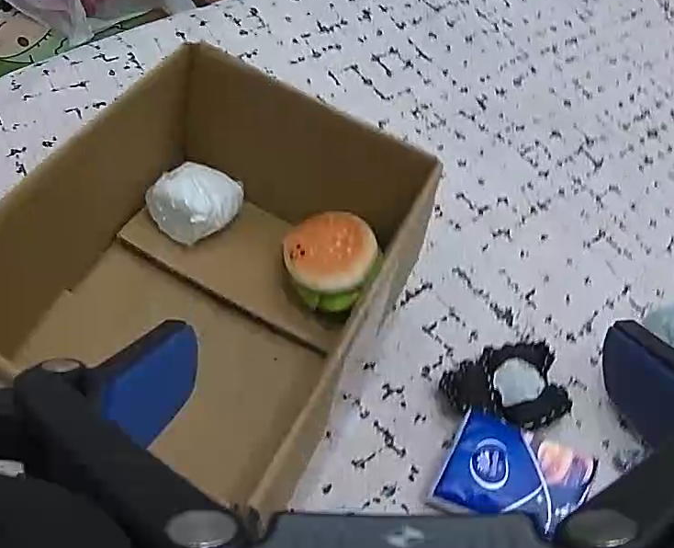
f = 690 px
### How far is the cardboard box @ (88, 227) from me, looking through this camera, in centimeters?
~33.6cm

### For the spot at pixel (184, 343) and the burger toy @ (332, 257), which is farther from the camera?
the burger toy @ (332, 257)

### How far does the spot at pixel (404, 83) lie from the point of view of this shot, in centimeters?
~49.4cm

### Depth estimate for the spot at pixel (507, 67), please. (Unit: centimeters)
~52.0cm

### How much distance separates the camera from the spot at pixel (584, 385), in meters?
~0.366m

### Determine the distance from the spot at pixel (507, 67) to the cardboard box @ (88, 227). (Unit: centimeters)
~35.3cm

